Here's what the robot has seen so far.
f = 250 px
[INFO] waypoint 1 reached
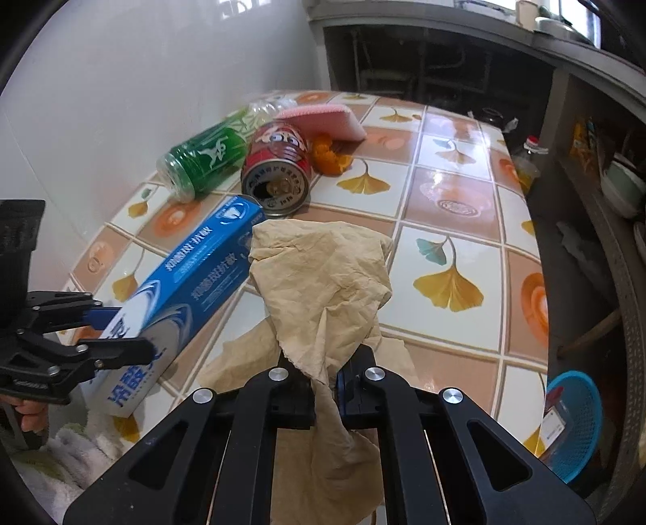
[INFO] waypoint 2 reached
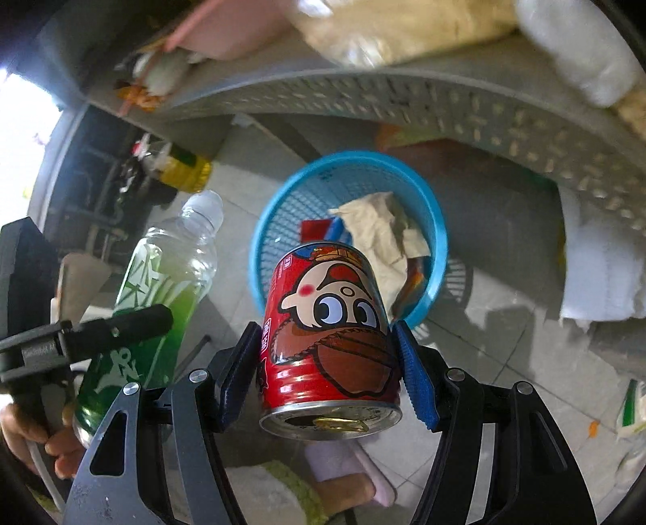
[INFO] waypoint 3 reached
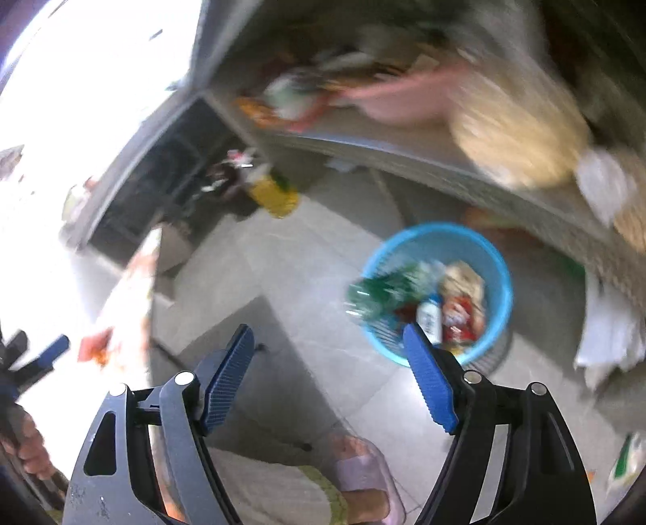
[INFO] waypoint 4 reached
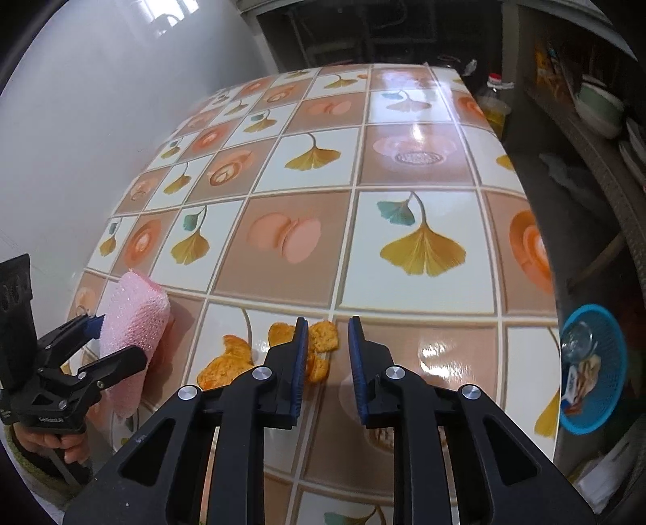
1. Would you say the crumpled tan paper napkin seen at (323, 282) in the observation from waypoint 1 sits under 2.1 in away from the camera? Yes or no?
No.
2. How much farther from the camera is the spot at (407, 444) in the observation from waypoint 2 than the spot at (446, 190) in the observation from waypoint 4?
8.2 in.
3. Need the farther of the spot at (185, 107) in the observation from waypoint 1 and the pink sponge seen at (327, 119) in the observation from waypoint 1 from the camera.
The spot at (185, 107) in the observation from waypoint 1.
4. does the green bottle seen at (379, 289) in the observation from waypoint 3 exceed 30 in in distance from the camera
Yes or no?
No.
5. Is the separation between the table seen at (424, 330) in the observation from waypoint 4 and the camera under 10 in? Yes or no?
Yes.
